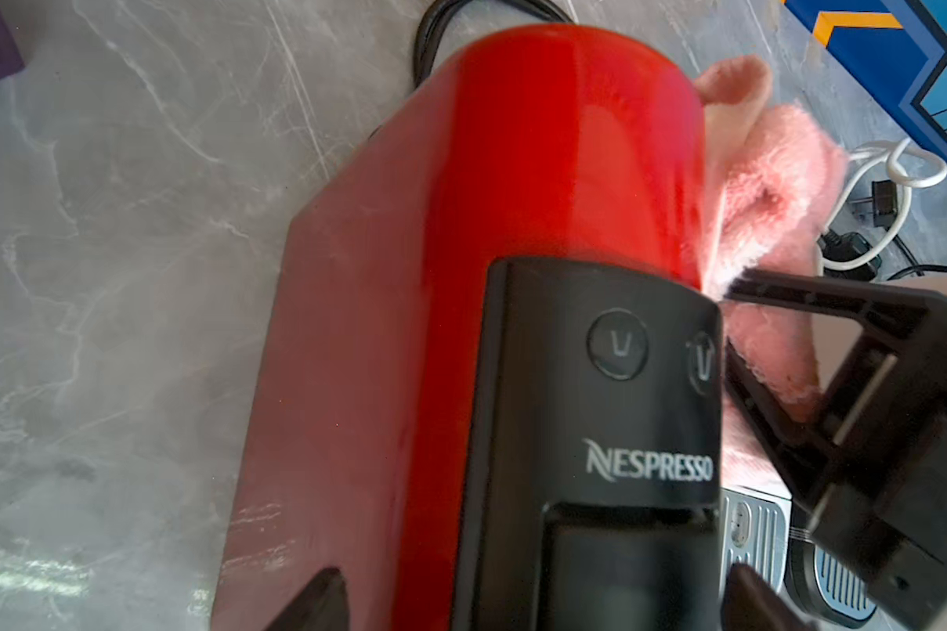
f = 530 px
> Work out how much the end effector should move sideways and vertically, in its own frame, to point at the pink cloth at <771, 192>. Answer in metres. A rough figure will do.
0.07 metres right and 0.04 metres up
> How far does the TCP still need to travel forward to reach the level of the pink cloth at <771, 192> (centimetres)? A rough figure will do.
roughly 10 centimetres
